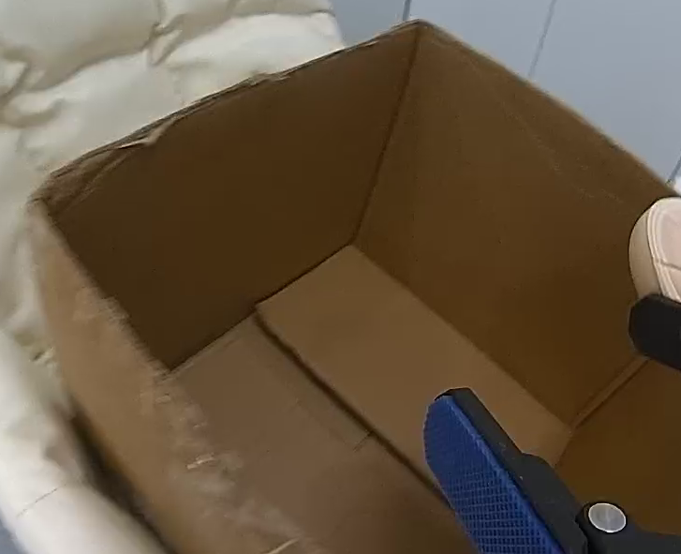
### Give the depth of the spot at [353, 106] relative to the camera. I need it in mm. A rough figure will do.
359 mm.

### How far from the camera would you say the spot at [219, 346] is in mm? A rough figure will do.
414 mm.

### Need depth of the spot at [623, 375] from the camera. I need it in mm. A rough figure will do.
393 mm.

